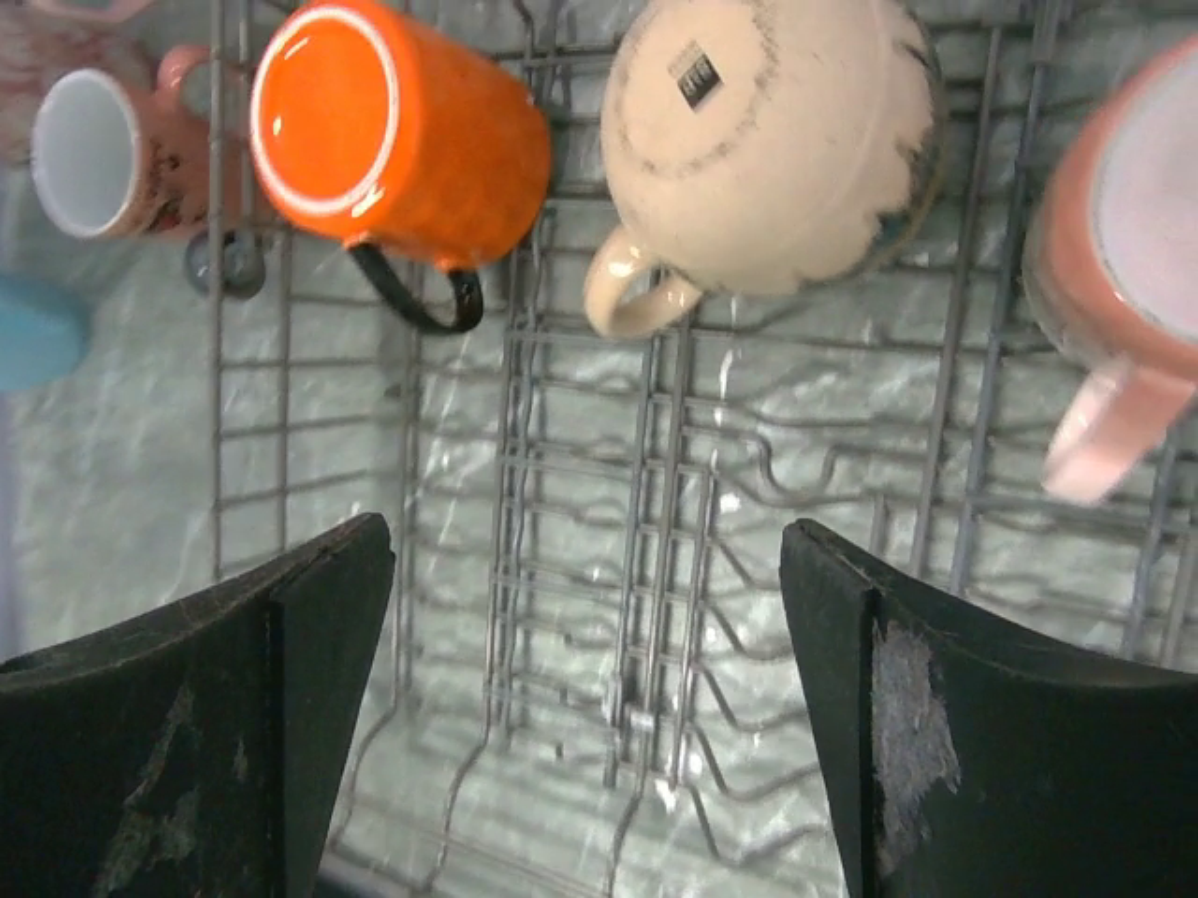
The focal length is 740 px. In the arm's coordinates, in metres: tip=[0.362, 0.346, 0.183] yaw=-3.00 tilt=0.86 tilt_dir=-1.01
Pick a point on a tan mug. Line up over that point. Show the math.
Tan mug: at (772, 130)
Where the gripper would land: (782, 441)
Gap right in the picture ≈ 0.019 m
Gap up in the picture ≈ 0.092 m
Picture right, in the arm's axes = (cos(yaw), sin(yaw)) = (cos(-3.00), sin(-3.00)) = (-0.990, -0.141)
Picture up, in the arm's axes = (-sin(yaw), cos(yaw)) = (0.141, -0.990)
Move = gap right × picture right + gap up × picture up = 0.019 × (-0.990, -0.141) + 0.092 × (0.141, -0.990) = (-0.006, -0.094) m
Goal = tip + move = (0.362, 0.346) + (-0.006, -0.094) = (0.356, 0.252) m
Distance to move = √((-0.006)² + (-0.094)²) = 0.094 m
Lined up to begin with (within 0.02 m)? 0.094 ≥ 0.02, so no
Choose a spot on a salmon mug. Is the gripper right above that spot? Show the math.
Salmon mug: at (1112, 234)
Where the gripper would land: (782, 441)
Gap right in the picture ≈ 0.096 m
Gap up in the picture ≈ 0.063 m
Picture right, in the arm's axes = (cos(yaw), sin(yaw)) = (cos(-3.00), sin(-3.00)) = (-0.990, -0.141)
Picture up, in the arm's axes = (-sin(yaw), cos(yaw)) = (0.141, -0.990)
Move = gap right × picture right + gap up × picture up = 0.096 × (-0.990, -0.141) + 0.063 × (0.141, -0.990) = (-0.086, -0.076) m
Goal = tip + move = (0.362, 0.346) + (-0.086, -0.076) = (0.276, 0.270) m
Distance to move = √((-0.086)² + (-0.076)²) = 0.115 m
Lined up (within 0.02 m)? 0.115 ≥ 0.02, so no
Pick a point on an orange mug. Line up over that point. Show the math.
Orange mug: at (394, 139)
Where the gripper would land: (782, 441)
Gap right in the picture ≈ -0.110 m
Gap up in the picture ≈ 0.107 m
Picture right, in the arm's axes = (cos(yaw), sin(yaw)) = (cos(-3.00), sin(-3.00)) = (-0.990, -0.141)
Picture up, in the arm's axes = (-sin(yaw), cos(yaw)) = (0.141, -0.990)
Move = gap right × picture right + gap up × picture up = -0.110 × (-0.990, -0.141) + 0.107 × (0.141, -0.990) = (0.124, -0.090) m
Goal = tip + move = (0.362, 0.346) + (0.124, -0.090) = (0.486, 0.256) m
Distance to move = √(0.124² + (-0.090)²) = 0.153 m
Lined up to begin with (within 0.02 m)? 0.153 ≥ 0.02, so no
